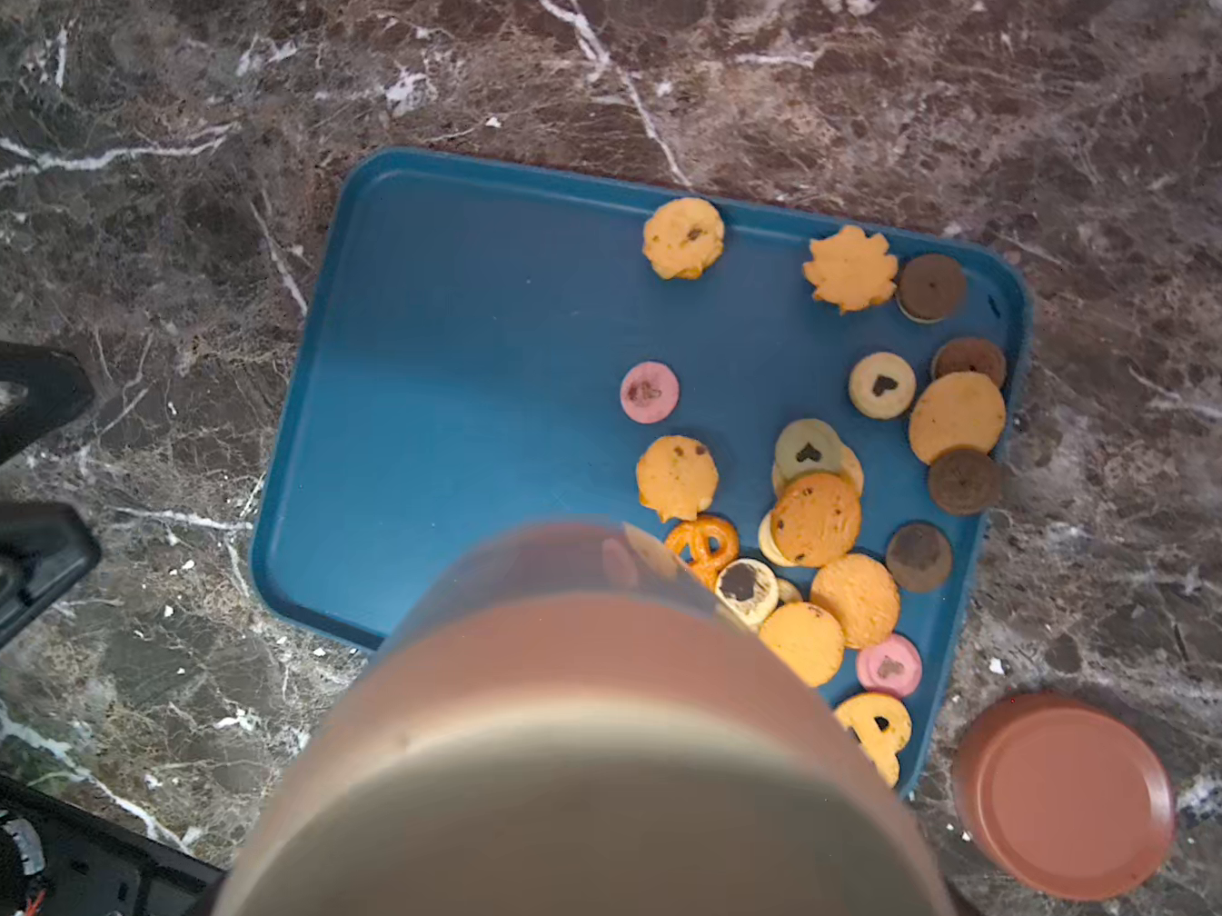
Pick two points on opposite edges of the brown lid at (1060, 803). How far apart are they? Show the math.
True size: about 8.1 cm
Edges: (1021, 883), (1106, 713)
Apparent size = sqrt((1106 - 1021)^2 + (883 - 713)^2) = 190 px
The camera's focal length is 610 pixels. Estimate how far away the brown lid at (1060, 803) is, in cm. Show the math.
Depth = focal length * true size / apparent size = 610 * 8.1 / 190 = 26.0 cm
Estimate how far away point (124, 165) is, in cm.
41.1
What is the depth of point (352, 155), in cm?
38.2
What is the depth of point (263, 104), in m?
0.395
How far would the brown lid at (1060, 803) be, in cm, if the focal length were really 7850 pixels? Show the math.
Depth = focal length * true size / apparent size = 7850 * 8.1 / 190 = 334.7 cm
